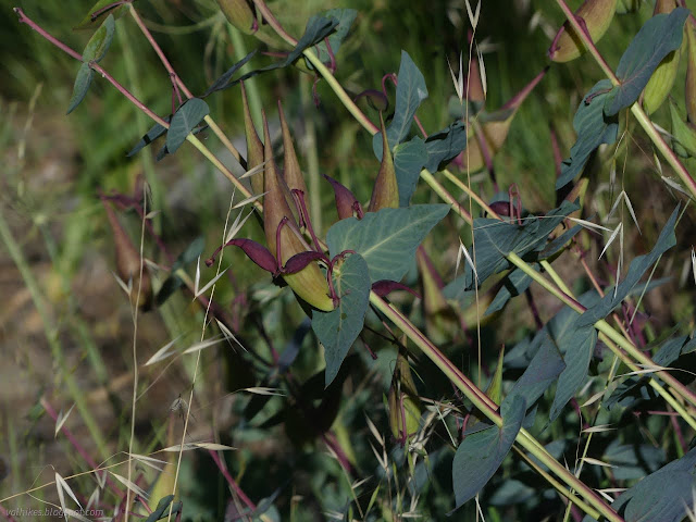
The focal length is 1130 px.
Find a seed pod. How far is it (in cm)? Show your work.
Position in the image: (287, 237)
Endpoints: (263, 115), (320, 309)
Span in pixels = √((320 - 263)² + (309 - 115)²) = 202 px
Physical span ≈ 9.0 cm
Distance = focal length · physical span / span in pixels = 1130 · 9.0 / 202 = 50.3 cm
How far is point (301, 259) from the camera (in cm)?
49.4
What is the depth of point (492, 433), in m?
0.536
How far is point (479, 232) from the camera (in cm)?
55.1
